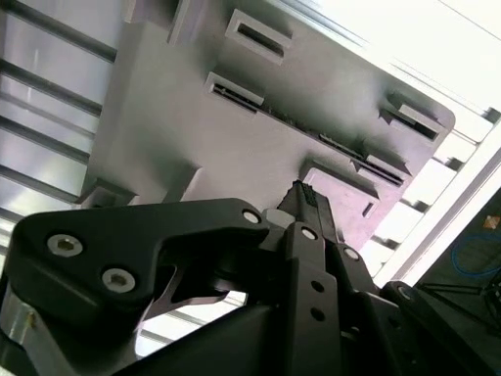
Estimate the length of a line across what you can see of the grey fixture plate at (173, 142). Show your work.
Real size ≈ 22.0 cm
Opposite edges: (112, 78), (426, 161)
Size in pixels = √((426 − 112)² + (161 − 78)²) = 325 px
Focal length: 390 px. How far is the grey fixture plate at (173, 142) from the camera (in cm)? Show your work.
Distance from the camera = focal length × real size / size in pixels = 390 × 22.0 / 325 = 26.4 cm
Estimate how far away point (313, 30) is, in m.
0.232
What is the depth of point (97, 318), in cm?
7.0
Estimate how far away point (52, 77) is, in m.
0.257
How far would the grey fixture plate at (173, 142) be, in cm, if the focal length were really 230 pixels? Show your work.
Distance from the camera = focal length × real size / size in pixels = 230 × 22.0 / 325 = 15.6 cm
